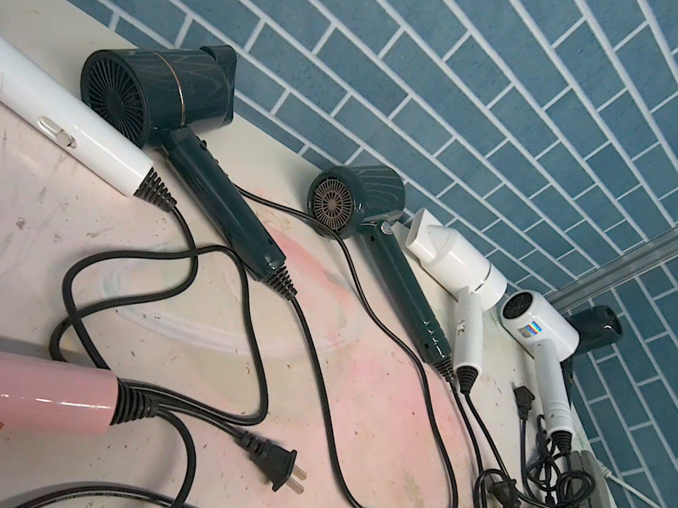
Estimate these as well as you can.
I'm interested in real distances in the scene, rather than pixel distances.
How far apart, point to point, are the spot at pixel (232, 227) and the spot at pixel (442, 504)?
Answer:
Looks like 0.304 metres.
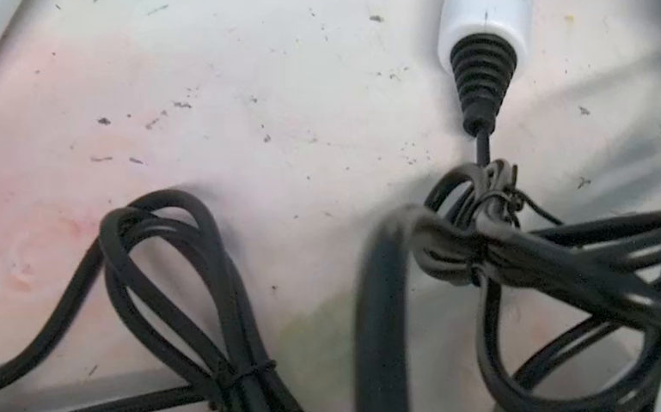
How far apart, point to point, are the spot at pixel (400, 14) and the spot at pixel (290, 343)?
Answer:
Looks like 0.139 metres.
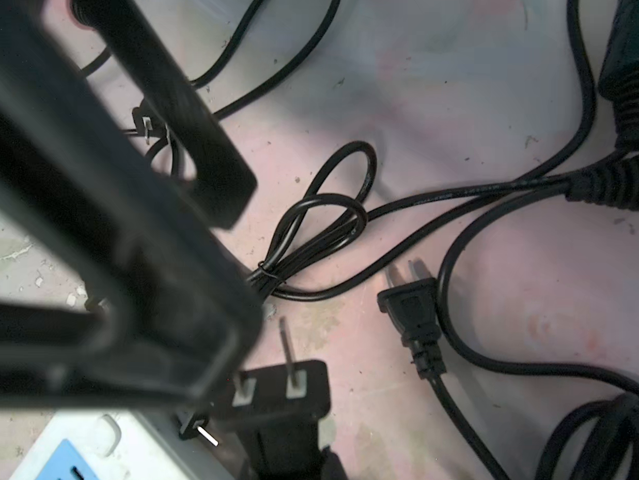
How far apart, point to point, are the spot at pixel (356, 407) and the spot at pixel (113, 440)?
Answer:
Looks like 0.116 metres.
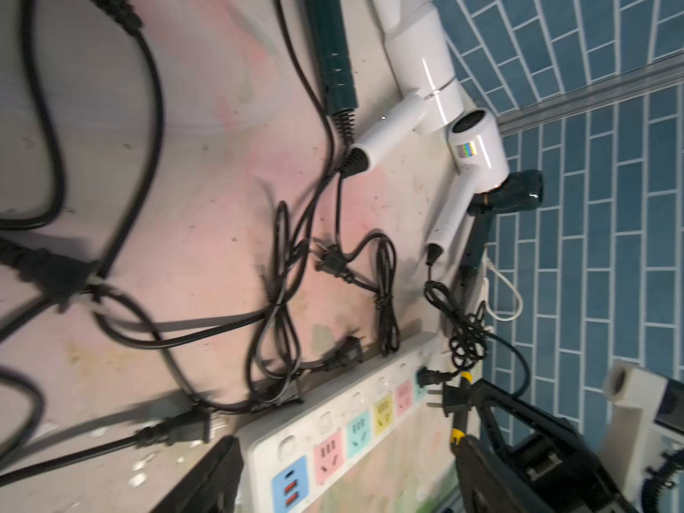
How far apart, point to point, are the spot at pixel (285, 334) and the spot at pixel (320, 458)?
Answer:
Looks like 0.108 metres.
